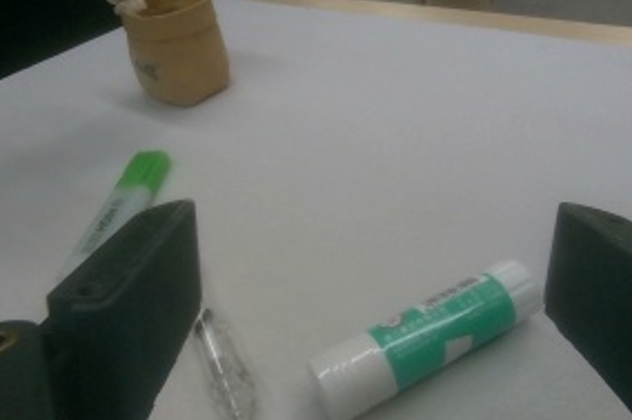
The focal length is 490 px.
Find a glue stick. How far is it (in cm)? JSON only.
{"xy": [430, 338], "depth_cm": 17.9}
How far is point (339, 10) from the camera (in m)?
0.603
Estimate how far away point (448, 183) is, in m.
0.285
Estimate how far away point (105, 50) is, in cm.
52.5
